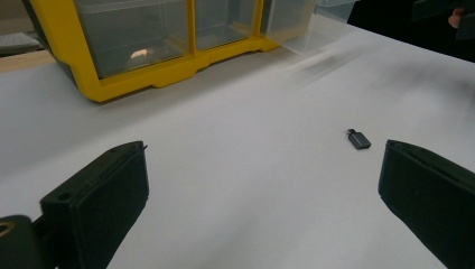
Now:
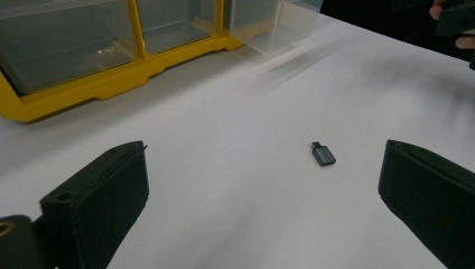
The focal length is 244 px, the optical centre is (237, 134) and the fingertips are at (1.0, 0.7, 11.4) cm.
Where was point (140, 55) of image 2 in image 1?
[191, 50]
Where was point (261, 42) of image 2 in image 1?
[295, 44]
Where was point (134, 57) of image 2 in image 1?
[185, 52]
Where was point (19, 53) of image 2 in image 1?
[102, 42]
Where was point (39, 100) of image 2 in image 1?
[112, 83]
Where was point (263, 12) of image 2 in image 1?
[295, 19]
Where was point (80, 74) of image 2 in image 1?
[140, 65]
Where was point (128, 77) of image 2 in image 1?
[179, 70]
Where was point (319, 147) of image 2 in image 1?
[355, 133]
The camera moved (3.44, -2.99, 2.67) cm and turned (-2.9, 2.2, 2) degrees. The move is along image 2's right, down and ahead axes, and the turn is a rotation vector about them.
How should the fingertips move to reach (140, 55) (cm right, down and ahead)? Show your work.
In image 1: (191, 50)
Lens distortion: small
Without the rotation = (191, 50) rotated by (2.9, -2.2, -2) degrees = (177, 37)
Shift in x = 177 − 140 = 37 px
Pixels from centre = 177 − 237 = -60 px
Depth = (focal length × move right − pixels from centre × move ahead) / shift = (244 × 3.44 − (-60) × 2.67) / 37 = (839.36 − (-160.2)) / 37 = 999.56 / 37 = 27.0 cm
Right of the camera = (x − centre x) × depth / focal length = (140 − 237) × 27.0 / 244 = -10.7 cm
Down from the camera = (y − centre y) × depth / focal length = (55 − 134) × 27.0 / 244 = -8.7 cm
Offset = (right, down, depth) − fingertips = (-10.7, -8.7, 27.0) − (1.0, 0.7, 11.4) = (-11.7, -9.4, 15.6) cm
Would the fingertips close on that exact spot? no
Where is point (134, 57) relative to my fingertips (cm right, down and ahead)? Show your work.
In image 1: (185, 52)
Lens distortion: small
Without the rotation = (185, 52) rotated by (2.9, -2.2, -2) degrees = (171, 39)
Shift in x = 171 − 134 = 37 px
Pixels from centre = 171 − 237 = -66 px
Depth = (focal length × move right − pixels from centre × move ahead) / shift = (244 × 3.44 − (-66) × 2.67) / 37 = (839.36 − (-176.22)) / 37 = 1015.58 / 37 = 27.4 cm
Right of the camera = (x − centre x) × depth / focal length = (134 − 237) × 27.4 / 244 = -11.6 cm
Down from the camera = (y − centre y) × depth / focal length = (57 − 134) × 27.4 / 244 = -8.6 cm
Offset = (right, down, depth) − fingertips = (-11.6, -8.6, 27.4) − (1.0, 0.7, 11.4) = (-12.6, -9.3, 16.0) cm
Would the fingertips close on that exact spot? no
